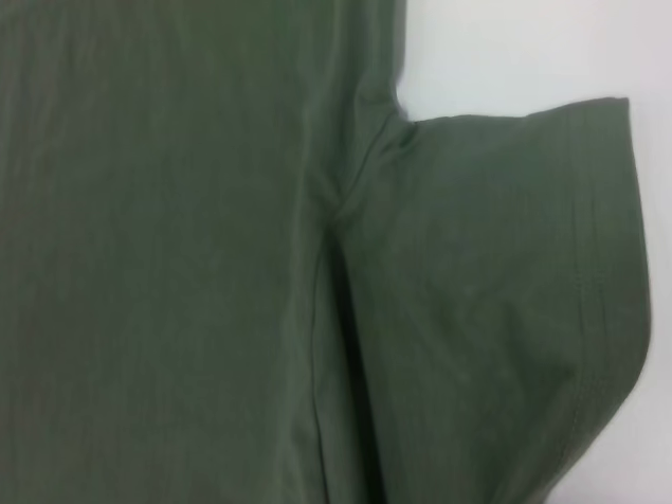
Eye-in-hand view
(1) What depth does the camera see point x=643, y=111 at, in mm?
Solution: I'd say 228 millimeters.
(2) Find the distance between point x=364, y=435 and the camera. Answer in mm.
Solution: Roughly 231 millimeters from the viewpoint.
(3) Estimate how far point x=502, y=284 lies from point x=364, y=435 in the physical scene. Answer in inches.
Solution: ~2.9 inches
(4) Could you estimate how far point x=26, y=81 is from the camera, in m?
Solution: 0.400 meters.
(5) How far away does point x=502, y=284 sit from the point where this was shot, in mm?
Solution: Approximately 231 millimeters.
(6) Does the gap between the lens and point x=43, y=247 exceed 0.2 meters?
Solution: Yes
